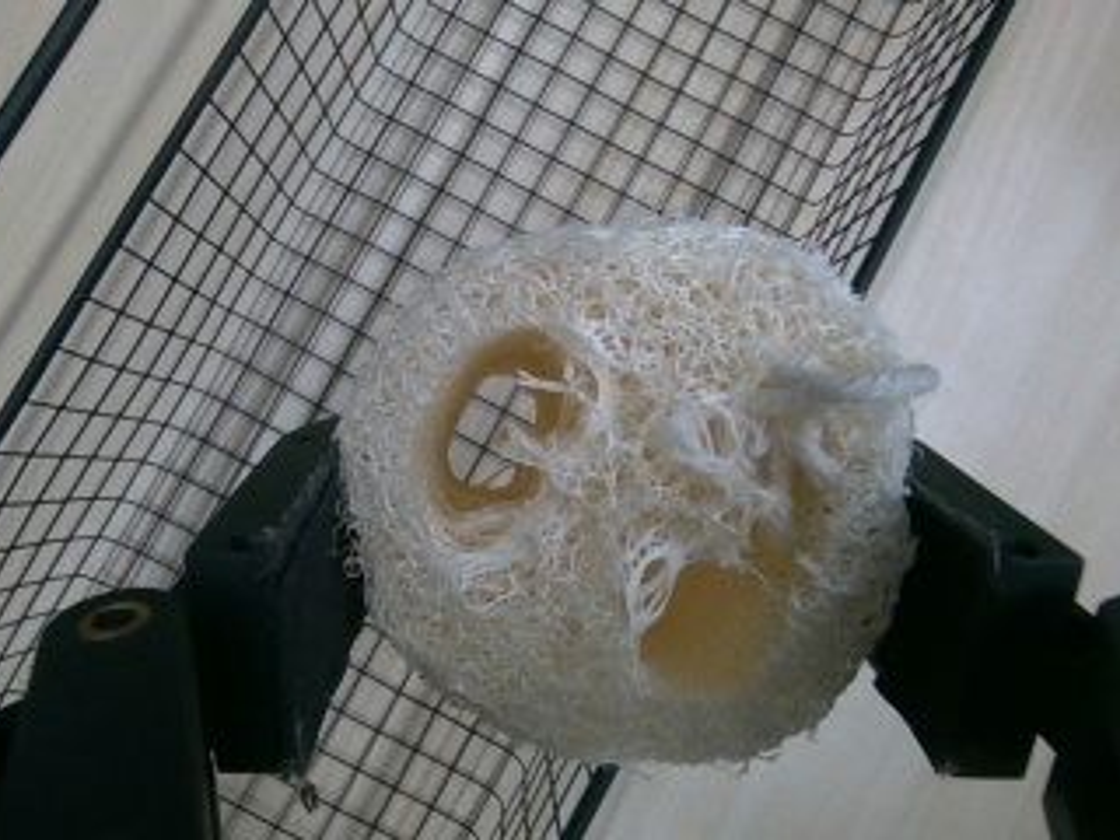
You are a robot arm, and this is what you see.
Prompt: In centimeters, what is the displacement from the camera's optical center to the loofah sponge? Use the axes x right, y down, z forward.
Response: (1.1, 1.7, 7.7)

